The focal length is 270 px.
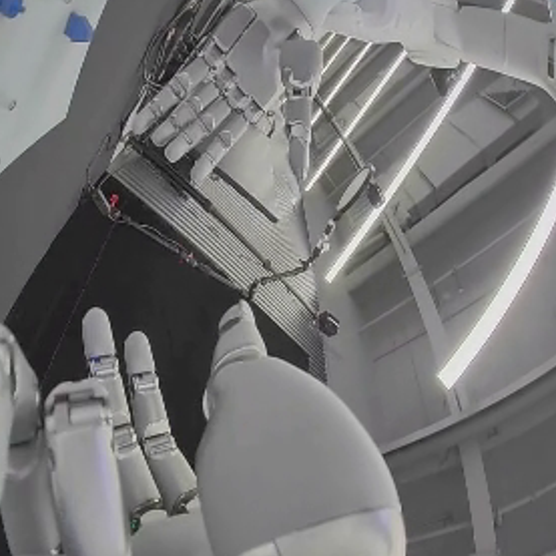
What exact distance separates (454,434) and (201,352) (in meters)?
1.859

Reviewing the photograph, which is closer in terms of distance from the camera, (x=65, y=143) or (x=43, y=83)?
(x=43, y=83)

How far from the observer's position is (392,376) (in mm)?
2879

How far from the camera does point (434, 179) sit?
4.004m

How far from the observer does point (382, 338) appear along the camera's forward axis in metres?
3.229

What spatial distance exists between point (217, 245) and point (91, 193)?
2.643ft

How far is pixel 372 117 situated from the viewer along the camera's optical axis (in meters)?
4.458

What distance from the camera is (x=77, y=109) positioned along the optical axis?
11.38 inches

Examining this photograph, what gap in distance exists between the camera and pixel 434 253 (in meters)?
3.373

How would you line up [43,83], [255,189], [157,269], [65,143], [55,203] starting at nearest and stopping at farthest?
[43,83] < [65,143] < [55,203] < [255,189] < [157,269]

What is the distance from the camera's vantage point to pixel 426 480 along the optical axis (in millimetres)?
2047

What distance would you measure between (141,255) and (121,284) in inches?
5.52

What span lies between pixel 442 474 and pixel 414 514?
1.276ft

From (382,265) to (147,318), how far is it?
3.404 meters

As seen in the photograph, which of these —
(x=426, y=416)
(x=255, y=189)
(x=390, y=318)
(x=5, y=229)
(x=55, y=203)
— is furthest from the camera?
(x=390, y=318)

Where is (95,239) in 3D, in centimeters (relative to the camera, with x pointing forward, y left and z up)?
(83.8, 64.7, 13.9)

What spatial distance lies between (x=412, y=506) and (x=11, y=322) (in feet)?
9.788

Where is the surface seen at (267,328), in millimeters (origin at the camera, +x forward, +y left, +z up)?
(1398, 51, -207)

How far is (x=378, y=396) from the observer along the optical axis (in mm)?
2855

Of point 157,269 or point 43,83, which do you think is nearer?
point 43,83

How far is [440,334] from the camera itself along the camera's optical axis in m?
2.240

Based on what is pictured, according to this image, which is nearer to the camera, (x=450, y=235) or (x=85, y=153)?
(x=85, y=153)

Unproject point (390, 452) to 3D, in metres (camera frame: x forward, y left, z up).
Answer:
(1.961, -0.976, -1.082)
